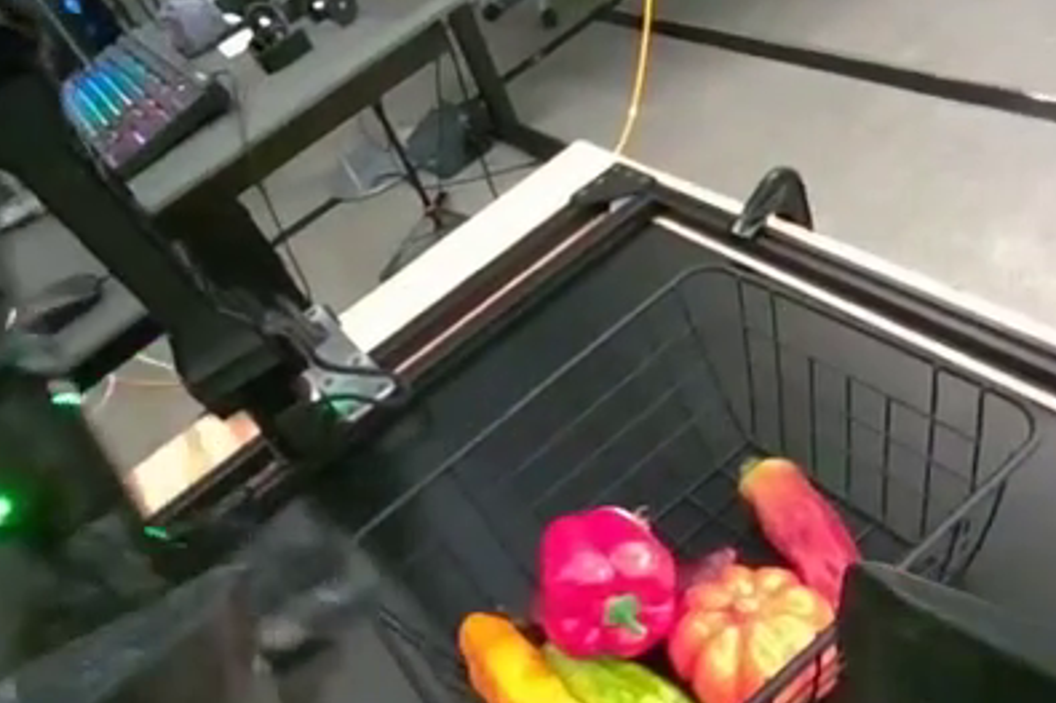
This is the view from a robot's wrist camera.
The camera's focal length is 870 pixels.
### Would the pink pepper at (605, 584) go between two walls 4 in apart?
yes

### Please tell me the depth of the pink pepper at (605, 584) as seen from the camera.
Somewhere near 17.0 in.

